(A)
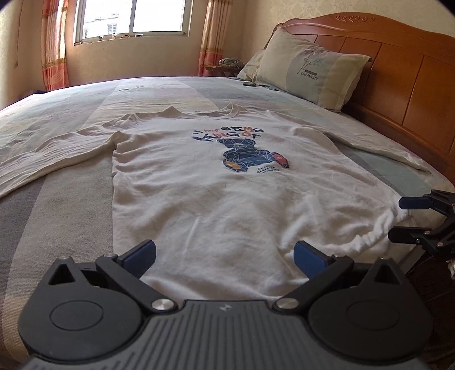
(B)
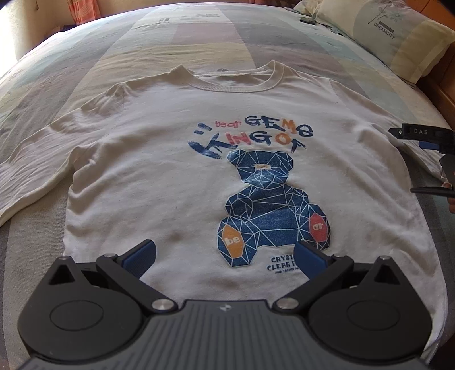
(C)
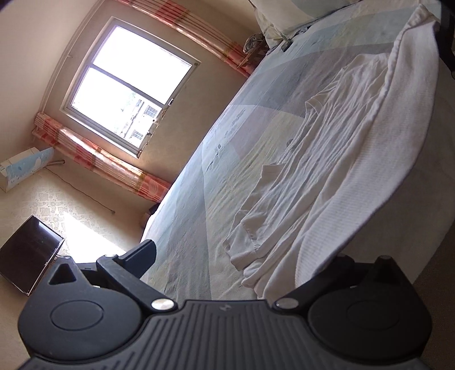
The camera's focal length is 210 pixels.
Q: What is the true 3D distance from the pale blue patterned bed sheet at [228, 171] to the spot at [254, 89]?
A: Around 58.1 cm.
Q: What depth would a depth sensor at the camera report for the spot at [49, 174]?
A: Around 204.1 cm.
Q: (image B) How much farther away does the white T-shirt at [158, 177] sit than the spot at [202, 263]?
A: Around 4.2 cm.
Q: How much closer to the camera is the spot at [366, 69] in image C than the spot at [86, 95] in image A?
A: 43.1 cm.
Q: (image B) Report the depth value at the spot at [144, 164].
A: Around 20.7 cm.
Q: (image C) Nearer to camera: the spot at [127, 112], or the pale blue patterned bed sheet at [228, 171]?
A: The pale blue patterned bed sheet at [228, 171].
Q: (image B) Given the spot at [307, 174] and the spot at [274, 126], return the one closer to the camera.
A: The spot at [307, 174].
